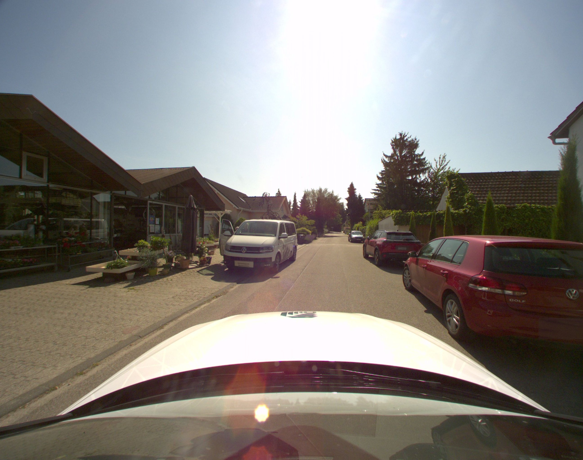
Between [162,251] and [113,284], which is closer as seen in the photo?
[113,284]

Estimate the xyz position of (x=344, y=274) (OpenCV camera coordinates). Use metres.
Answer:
(1.57, 1.45, 7.02)

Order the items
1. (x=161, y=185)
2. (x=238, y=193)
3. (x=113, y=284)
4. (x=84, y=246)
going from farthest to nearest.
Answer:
1. (x=238, y=193)
2. (x=161, y=185)
3. (x=84, y=246)
4. (x=113, y=284)

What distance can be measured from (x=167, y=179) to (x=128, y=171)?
191cm

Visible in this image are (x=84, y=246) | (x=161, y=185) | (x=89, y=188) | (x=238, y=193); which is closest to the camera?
(x=84, y=246)

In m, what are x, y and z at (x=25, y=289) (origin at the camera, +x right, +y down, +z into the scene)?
(-5.99, 1.32, 4.84)

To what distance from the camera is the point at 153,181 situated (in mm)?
9186

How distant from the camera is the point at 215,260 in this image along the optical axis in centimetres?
920

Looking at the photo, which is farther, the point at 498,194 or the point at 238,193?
the point at 238,193

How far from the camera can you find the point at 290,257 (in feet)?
34.5

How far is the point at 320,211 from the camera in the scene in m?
49.4

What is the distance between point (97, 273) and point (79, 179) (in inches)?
185

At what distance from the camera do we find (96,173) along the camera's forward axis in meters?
8.02

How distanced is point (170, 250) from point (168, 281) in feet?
9.35

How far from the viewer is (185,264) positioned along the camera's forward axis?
7628mm

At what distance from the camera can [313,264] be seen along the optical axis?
9.14 metres

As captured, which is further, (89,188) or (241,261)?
(89,188)

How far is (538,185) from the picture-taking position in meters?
13.5

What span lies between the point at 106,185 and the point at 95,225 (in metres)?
1.73

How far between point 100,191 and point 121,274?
4.47 metres

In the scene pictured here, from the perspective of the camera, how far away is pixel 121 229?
1194 cm

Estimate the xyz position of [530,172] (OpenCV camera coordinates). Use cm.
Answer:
(1565, -373, 1453)

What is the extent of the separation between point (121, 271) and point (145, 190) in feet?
12.7
